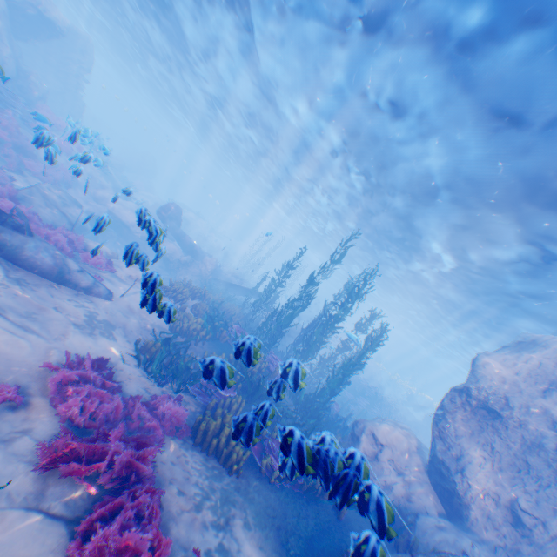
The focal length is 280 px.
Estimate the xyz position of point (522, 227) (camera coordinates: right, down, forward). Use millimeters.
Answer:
(10149, -2117, 11578)

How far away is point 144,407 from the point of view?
6199 millimetres

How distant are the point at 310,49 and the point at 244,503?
617 inches

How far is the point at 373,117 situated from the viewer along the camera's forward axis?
40.8 feet

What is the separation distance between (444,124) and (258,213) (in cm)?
6110

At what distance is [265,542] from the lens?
5.04 metres

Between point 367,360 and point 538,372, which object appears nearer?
point 538,372

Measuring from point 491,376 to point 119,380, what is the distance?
1176 cm

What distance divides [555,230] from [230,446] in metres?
13.6

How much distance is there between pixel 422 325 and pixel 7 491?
1754 inches

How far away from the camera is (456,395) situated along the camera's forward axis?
32.4 feet

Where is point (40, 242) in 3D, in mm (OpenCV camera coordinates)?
(-7178, -1089, 8398)

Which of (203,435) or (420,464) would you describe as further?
(420,464)

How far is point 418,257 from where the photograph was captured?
21656 millimetres

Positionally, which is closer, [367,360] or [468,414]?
[468,414]

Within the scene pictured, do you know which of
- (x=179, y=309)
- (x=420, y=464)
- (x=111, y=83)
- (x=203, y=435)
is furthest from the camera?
(x=111, y=83)

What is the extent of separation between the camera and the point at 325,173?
828 inches

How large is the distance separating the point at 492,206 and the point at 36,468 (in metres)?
15.9

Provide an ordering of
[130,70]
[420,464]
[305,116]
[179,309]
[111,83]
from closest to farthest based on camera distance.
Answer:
[420,464]
[179,309]
[305,116]
[130,70]
[111,83]

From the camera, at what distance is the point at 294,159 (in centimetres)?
2317

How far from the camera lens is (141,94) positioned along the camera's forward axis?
48250mm

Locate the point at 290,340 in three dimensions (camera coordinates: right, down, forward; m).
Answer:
(1.12, 5.91, 26.44)

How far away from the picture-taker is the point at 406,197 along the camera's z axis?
15992 mm
